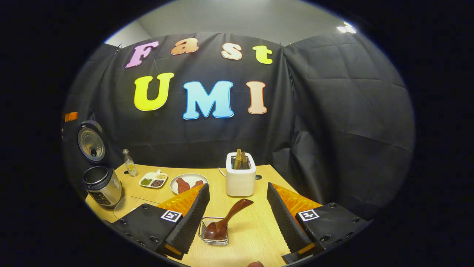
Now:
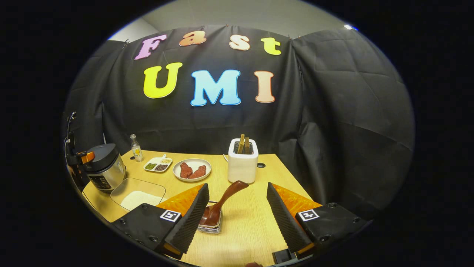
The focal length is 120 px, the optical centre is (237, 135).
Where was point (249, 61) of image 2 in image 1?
[241, 71]
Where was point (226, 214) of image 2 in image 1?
[231, 227]
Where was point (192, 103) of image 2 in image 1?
[185, 116]
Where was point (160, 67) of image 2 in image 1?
[151, 77]
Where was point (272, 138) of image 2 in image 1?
[265, 149]
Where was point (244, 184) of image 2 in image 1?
[248, 202]
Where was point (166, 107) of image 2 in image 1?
[158, 120]
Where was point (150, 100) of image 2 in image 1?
[141, 112]
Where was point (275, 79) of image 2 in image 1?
[267, 89]
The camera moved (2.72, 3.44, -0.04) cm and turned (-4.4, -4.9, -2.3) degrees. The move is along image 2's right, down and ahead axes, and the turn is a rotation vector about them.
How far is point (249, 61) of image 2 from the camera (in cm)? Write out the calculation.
Same point in image 1: (241, 71)
Lens distortion: too large to triangulate
Depth ≈ 77.0 cm
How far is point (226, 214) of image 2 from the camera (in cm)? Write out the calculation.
Same point in image 1: (231, 227)
Lens distortion: too large to triangulate
Depth ≈ 31.5 cm
